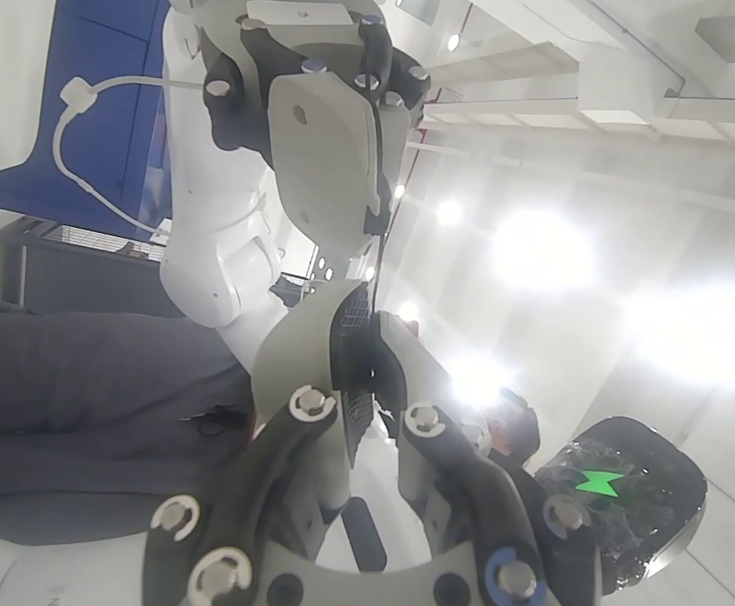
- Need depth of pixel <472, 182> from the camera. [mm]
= 6949
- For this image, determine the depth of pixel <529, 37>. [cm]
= 464.5
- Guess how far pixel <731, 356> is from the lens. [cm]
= 408.3
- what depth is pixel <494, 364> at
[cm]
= 586.4
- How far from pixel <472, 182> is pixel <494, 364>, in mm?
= 3200
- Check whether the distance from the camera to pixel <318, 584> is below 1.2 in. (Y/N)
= N.
